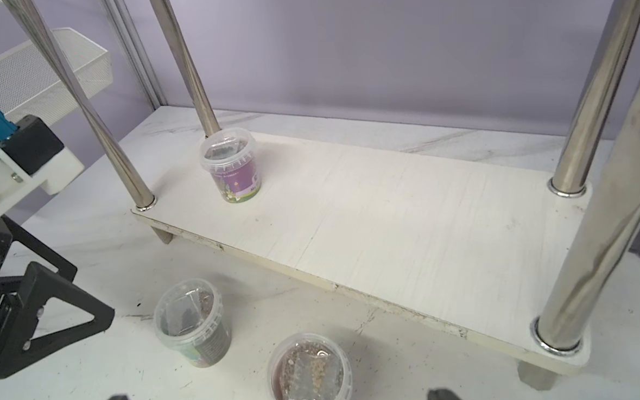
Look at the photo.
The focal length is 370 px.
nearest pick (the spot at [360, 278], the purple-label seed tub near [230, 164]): spot at [360, 278]
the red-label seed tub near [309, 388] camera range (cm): 28.7
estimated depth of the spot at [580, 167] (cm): 36.5
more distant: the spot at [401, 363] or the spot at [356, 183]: spot at [356, 183]
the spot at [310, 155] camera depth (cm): 49.8
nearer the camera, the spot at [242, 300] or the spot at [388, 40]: spot at [242, 300]
